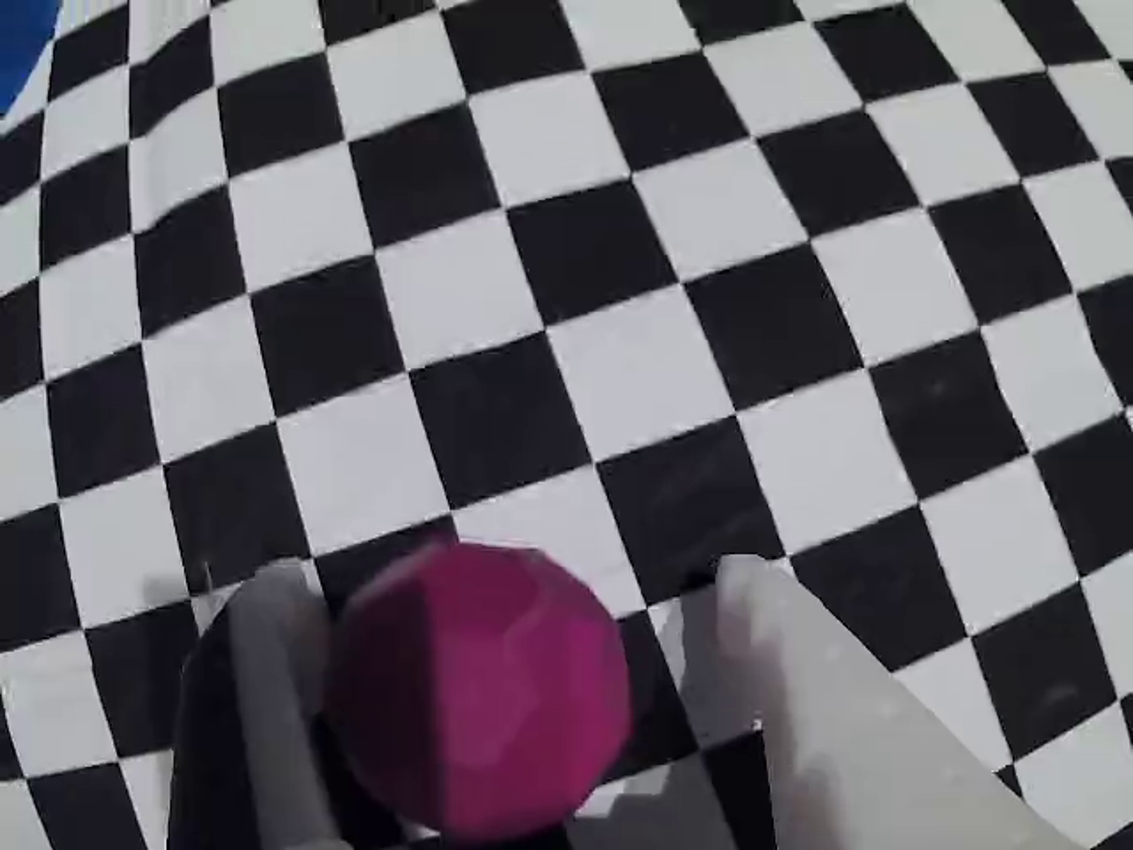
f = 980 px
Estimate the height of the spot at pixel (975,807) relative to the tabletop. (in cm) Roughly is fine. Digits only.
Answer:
5
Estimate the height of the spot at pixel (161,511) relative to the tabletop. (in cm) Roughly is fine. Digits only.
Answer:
0
